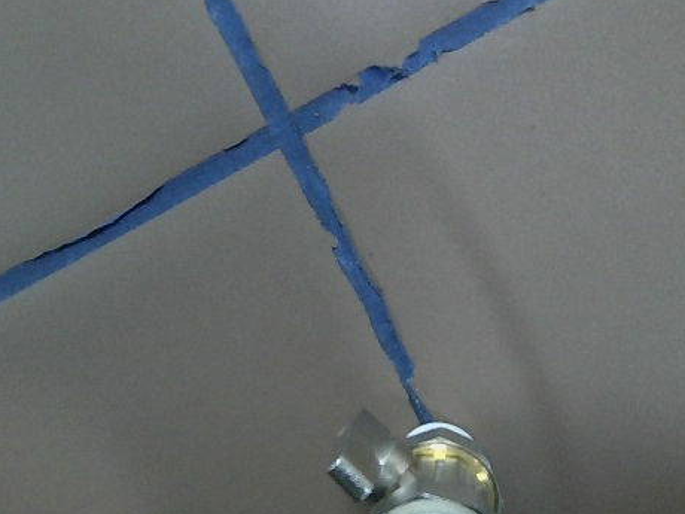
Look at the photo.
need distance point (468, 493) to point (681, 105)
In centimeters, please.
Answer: 15.4 cm
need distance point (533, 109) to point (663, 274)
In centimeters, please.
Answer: 7.6 cm
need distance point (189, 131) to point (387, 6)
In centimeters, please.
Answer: 8.8 cm
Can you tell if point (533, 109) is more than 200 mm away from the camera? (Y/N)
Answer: Y
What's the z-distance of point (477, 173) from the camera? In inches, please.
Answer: 9.9 in
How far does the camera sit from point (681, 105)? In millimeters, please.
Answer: 240 mm
